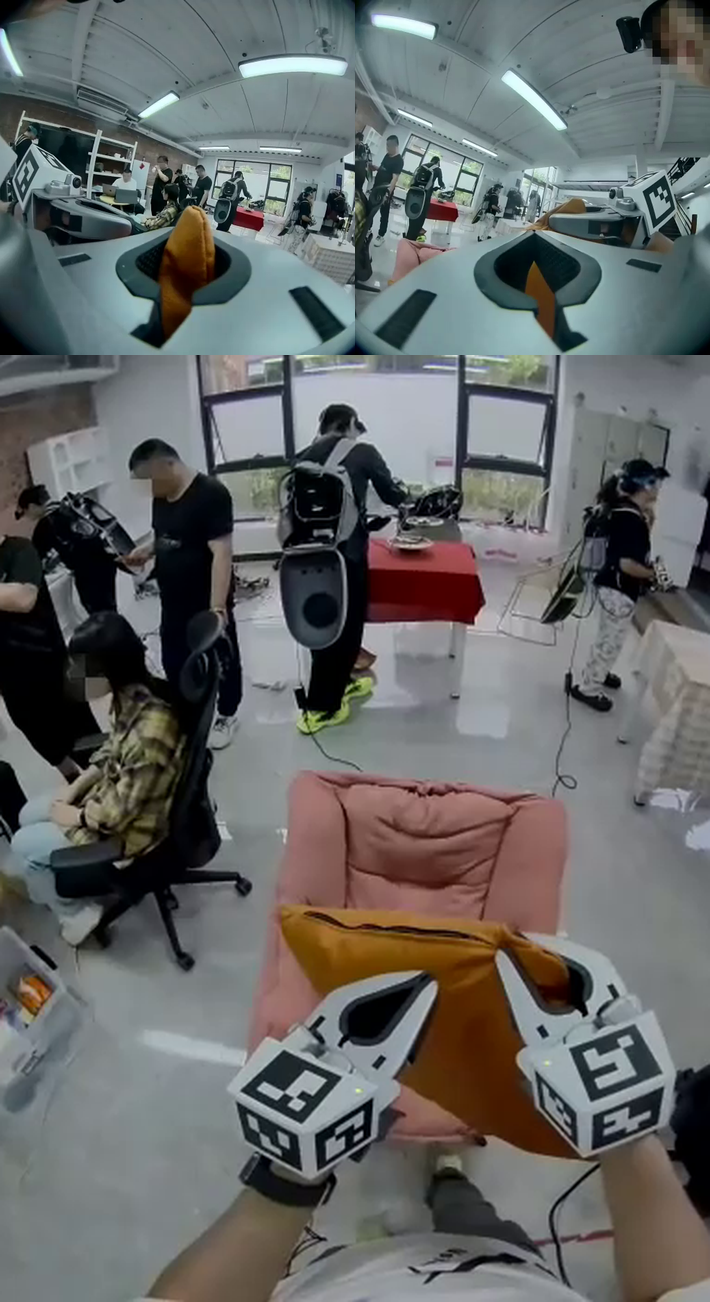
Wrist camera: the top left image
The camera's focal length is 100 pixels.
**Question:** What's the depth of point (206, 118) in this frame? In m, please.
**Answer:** 2.35 m

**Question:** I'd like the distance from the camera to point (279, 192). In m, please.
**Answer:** 3.07 m

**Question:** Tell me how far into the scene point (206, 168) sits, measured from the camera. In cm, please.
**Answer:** 500 cm

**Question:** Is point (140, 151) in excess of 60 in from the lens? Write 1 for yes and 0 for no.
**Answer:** 1

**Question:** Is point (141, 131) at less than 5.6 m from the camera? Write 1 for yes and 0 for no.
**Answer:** 1

